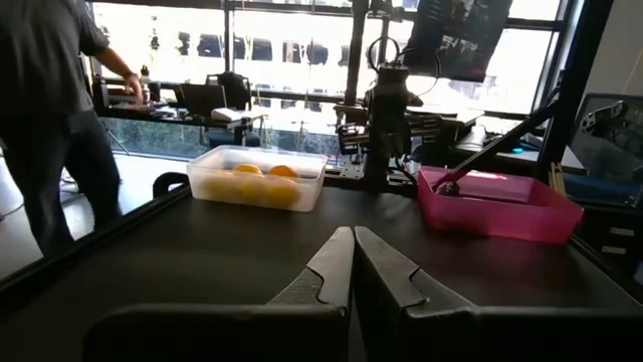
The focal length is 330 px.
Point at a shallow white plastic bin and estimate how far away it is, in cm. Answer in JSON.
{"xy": [224, 185], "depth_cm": 61.1}
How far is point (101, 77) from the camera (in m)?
2.12
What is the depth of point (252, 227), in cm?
53.4
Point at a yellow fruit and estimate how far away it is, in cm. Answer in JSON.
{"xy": [282, 192], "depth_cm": 60.2}
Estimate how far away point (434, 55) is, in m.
1.07
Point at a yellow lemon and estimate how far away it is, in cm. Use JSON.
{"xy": [244, 167], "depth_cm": 66.4}
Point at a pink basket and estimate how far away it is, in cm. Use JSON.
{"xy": [520, 210], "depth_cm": 54.0}
